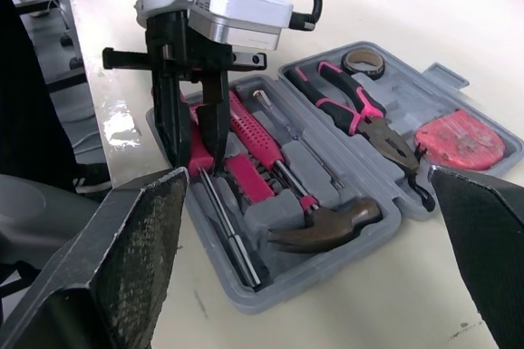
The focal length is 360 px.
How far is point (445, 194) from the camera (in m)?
0.096
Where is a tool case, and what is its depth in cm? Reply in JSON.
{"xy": [442, 78], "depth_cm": 32.2}
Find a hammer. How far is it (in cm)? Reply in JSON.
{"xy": [324, 226], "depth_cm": 22.2}
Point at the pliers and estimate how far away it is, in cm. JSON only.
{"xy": [356, 112], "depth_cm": 29.0}
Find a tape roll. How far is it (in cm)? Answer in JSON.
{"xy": [363, 63], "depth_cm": 35.7}
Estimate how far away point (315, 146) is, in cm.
27.4
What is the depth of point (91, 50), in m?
0.424
